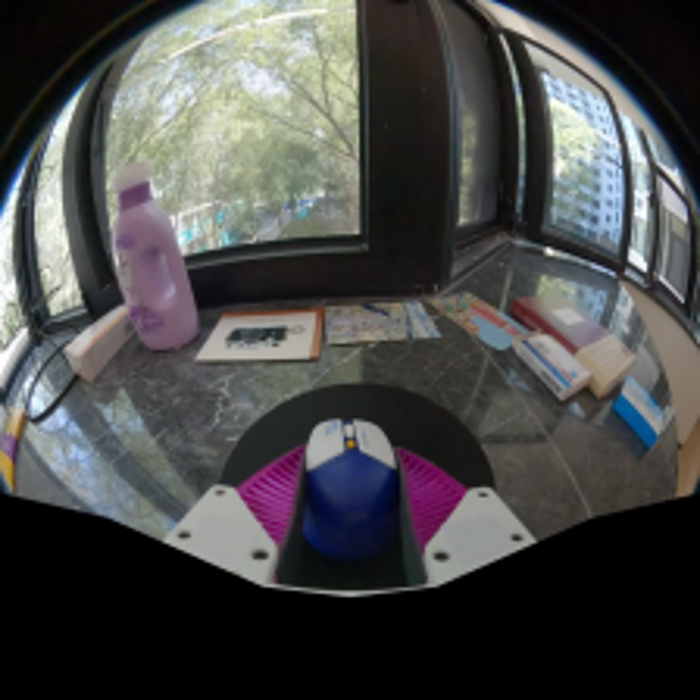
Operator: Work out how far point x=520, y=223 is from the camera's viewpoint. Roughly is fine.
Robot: about 809 millimeters
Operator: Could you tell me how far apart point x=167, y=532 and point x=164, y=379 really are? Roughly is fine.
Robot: about 202 millimeters
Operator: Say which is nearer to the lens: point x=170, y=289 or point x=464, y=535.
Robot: point x=464, y=535
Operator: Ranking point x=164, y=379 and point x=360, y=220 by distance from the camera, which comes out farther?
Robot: point x=360, y=220
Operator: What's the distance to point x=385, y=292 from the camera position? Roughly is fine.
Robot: about 425 millimeters
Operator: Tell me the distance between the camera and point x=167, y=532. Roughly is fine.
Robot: about 136 millimeters
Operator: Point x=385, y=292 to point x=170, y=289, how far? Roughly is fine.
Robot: about 322 millimeters
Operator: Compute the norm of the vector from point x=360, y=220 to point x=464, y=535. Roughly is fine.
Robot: about 409 millimeters
